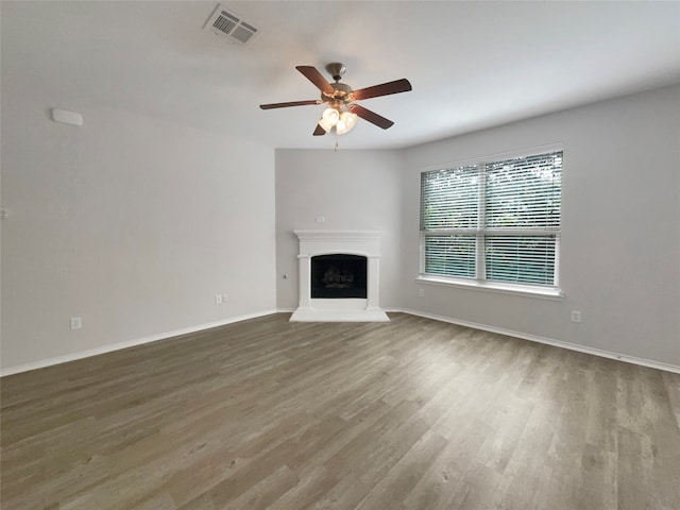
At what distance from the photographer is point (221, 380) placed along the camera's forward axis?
2.40 meters

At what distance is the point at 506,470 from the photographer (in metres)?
1.47

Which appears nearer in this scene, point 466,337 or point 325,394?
point 325,394

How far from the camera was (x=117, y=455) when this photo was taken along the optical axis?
1.59 metres

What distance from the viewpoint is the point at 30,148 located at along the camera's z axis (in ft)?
8.59

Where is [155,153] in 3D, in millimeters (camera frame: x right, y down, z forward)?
(-2288, -1259, 3332)

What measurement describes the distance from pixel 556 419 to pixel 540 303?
70.6 inches

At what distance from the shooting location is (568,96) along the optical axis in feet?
9.09

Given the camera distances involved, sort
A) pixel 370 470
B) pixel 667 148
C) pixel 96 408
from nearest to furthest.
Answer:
pixel 370 470 → pixel 96 408 → pixel 667 148

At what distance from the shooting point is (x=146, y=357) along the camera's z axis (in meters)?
2.89

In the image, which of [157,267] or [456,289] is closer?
[157,267]

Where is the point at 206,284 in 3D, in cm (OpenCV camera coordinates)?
(-191, 42, 384)

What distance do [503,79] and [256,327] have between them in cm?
401

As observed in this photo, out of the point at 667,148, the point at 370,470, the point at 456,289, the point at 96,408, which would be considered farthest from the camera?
the point at 456,289

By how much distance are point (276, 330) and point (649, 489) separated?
11.1 feet

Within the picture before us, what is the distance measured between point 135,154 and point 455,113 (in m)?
3.83

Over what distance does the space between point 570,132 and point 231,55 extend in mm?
3630

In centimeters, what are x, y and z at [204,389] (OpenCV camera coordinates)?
(-115, 114, 227)

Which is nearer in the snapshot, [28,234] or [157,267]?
[28,234]

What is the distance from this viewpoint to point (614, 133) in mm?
2834

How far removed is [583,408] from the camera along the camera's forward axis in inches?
79.3

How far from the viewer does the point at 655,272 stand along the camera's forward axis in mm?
2674

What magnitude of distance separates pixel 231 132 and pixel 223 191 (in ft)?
2.76
